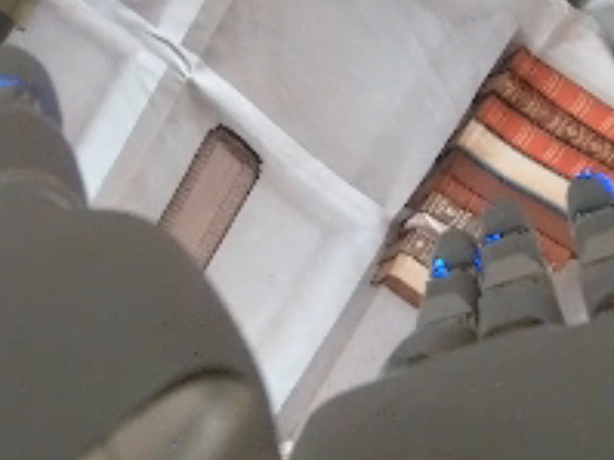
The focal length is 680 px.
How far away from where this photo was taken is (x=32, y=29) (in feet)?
1.610

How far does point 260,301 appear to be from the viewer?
0.509 metres

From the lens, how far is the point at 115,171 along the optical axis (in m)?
0.524

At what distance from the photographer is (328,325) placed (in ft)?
1.633

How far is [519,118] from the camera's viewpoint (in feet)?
1.553

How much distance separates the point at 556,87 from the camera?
0.460 m

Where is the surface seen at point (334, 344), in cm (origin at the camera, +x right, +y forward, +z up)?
(2.2, 52.7, -7.7)

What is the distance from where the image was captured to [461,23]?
43.6cm

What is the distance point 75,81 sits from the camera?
1.648ft

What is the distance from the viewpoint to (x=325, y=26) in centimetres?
46.3

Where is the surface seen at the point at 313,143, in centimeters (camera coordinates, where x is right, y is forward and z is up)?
(0.5, 47.5, 5.7)

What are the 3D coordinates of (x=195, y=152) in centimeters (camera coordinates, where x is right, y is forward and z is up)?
(-8.2, 51.4, 5.5)
